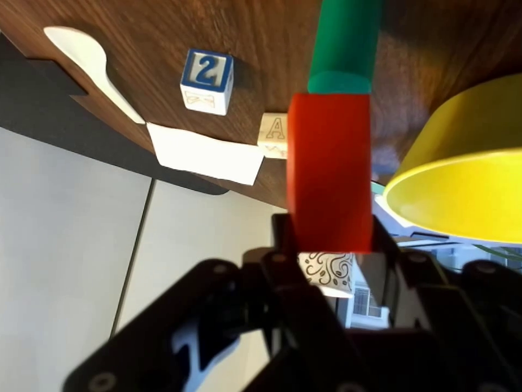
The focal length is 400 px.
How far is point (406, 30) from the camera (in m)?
0.219
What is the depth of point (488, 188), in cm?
32.5
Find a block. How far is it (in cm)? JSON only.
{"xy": [330, 169], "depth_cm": 15.1}
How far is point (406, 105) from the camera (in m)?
0.287
